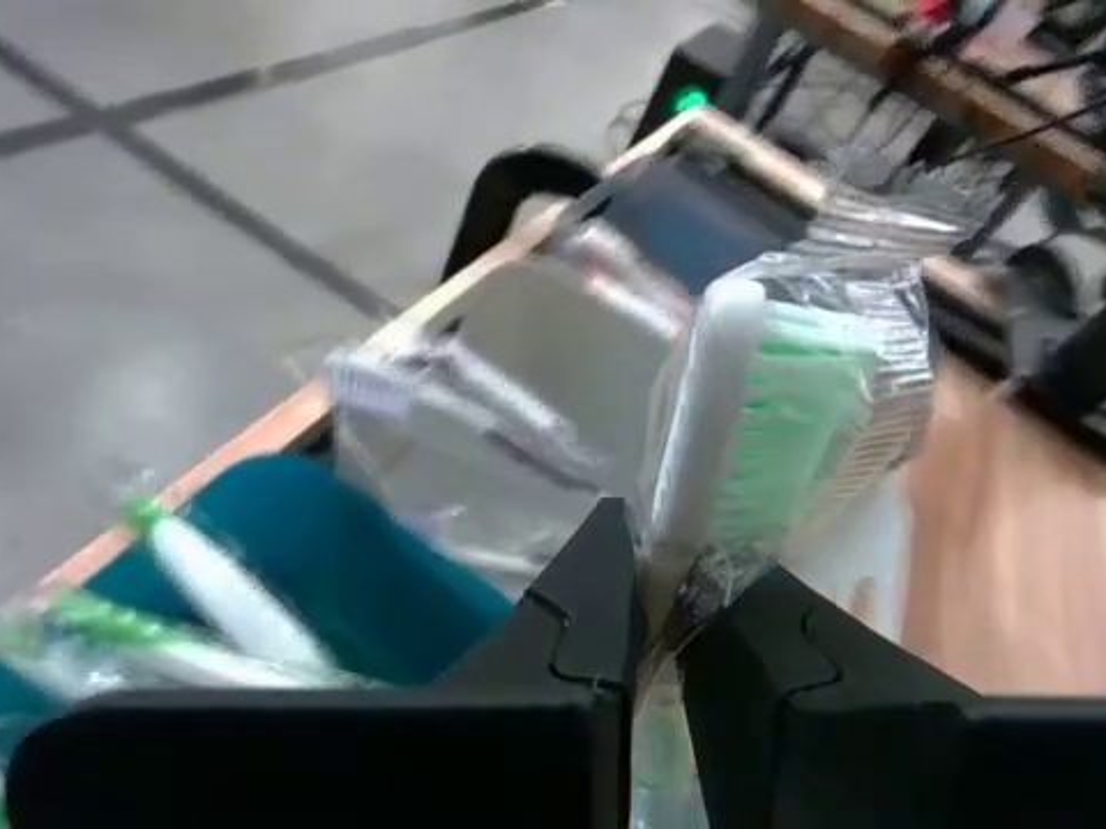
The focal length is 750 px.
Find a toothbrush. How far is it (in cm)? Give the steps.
Location: (222, 588)
Edge pixels: (130, 502), (305, 669)
Size in the image = √((305 - 130)² + (669 - 502)²) = 242 px
Physical size ≈ 6.5 cm
Depth = focal length · physical size / size in the image = 750 · 6.5 / 242 = 20.1 cm
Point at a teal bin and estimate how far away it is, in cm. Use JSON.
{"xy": [390, 602], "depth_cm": 23.0}
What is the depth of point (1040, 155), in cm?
136.0
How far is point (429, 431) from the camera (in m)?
0.251
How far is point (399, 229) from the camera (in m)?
1.886
